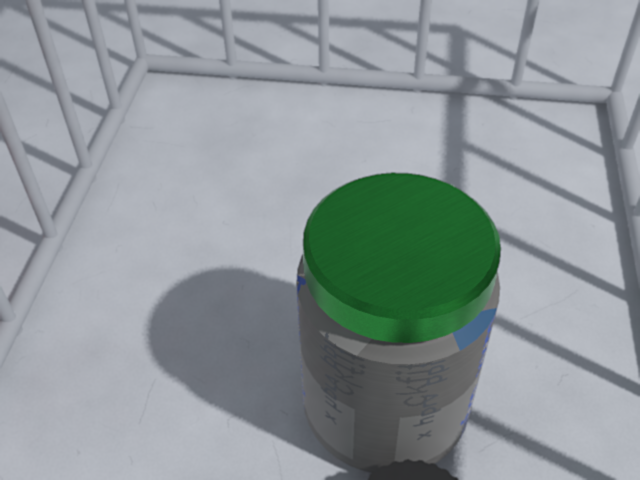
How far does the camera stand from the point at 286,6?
1.622 ft

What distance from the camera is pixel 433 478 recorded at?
24.9cm

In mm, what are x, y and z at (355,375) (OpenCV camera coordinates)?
(11, 41, 229)

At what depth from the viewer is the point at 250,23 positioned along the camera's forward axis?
481mm

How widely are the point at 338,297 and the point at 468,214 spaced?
0.050 metres

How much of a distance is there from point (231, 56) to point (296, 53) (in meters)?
0.047

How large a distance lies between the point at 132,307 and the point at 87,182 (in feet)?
0.256

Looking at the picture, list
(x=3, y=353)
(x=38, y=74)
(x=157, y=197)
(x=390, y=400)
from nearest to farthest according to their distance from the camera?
(x=390, y=400) < (x=3, y=353) < (x=157, y=197) < (x=38, y=74)

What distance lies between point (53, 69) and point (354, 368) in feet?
0.659

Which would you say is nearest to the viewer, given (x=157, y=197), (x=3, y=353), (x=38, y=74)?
(x=3, y=353)

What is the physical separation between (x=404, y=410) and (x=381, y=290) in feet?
0.159

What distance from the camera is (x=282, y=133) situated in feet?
1.342

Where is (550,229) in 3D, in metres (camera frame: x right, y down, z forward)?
(0.108, -0.005, 0.359)

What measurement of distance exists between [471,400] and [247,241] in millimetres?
138

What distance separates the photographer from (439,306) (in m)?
0.208

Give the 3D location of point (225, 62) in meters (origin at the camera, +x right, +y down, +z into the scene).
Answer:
(-0.054, -0.101, 0.436)

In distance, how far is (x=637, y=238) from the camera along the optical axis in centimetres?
34.2

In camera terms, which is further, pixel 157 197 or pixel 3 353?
pixel 157 197

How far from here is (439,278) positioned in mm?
214

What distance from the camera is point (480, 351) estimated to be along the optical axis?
0.236m

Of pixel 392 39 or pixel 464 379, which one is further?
pixel 392 39

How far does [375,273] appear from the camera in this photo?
0.216 metres
